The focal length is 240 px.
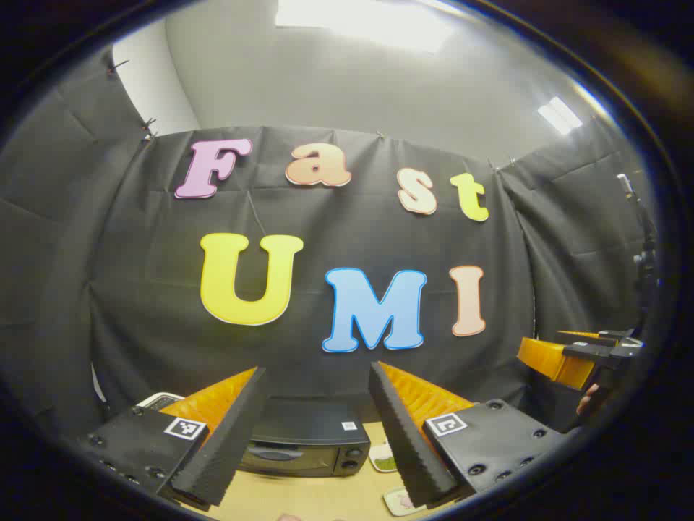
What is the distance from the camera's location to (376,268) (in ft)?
2.63

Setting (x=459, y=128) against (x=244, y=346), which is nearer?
(x=244, y=346)

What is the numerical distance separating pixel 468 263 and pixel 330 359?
68.9 centimetres

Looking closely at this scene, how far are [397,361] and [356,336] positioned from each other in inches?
7.61

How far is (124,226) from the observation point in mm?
586

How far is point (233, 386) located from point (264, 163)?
0.92 metres

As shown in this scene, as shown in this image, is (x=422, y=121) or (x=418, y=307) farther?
(x=422, y=121)

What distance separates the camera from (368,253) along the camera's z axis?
80.8 cm

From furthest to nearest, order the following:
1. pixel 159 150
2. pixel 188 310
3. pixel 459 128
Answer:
pixel 459 128, pixel 159 150, pixel 188 310

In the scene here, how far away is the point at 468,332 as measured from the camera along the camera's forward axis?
0.80 meters

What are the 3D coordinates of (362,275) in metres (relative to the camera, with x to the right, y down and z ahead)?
(0.053, 0.057, 0.779)

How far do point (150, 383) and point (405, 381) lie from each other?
3.214 ft

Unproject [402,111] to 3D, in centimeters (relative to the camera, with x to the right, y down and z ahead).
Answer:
(61.7, -166.6, 179.8)

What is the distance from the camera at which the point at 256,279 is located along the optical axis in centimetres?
70.7

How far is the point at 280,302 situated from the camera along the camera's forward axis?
691mm

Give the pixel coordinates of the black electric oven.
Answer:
[305, 441]

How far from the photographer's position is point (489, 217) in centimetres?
97.8

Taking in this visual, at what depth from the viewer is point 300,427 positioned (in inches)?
15.66
